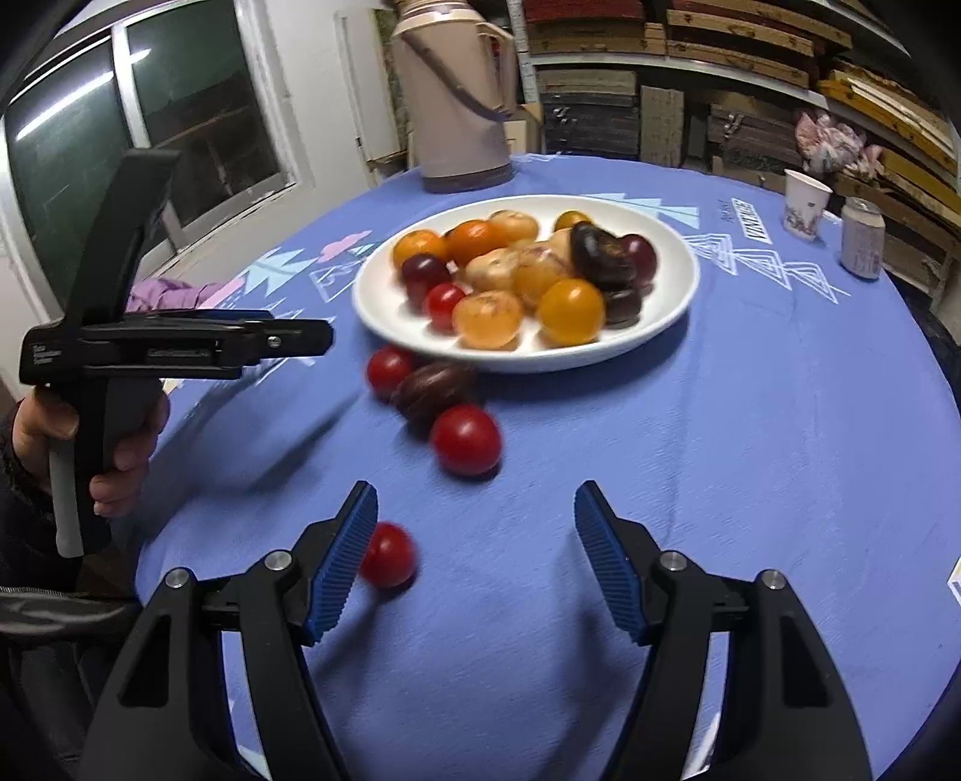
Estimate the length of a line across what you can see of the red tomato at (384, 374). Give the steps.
Physical size ≈ 2.9 cm
Endpoints: (372, 391), (402, 352)
Size in pixels = sqrt((402 - 372)^2 + (391 - 352)^2) = 49 px
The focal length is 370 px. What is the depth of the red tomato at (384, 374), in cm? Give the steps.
Depth = focal length * physical size / size in pixels = 370 * 2.9 / 49 = 21.9 cm
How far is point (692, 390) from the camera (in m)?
0.18
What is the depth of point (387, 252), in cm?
30.4
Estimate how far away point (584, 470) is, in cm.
16.5
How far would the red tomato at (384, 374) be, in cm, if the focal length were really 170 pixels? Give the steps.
Depth = focal length * physical size / size in pixels = 170 * 2.9 / 49 = 10.1 cm
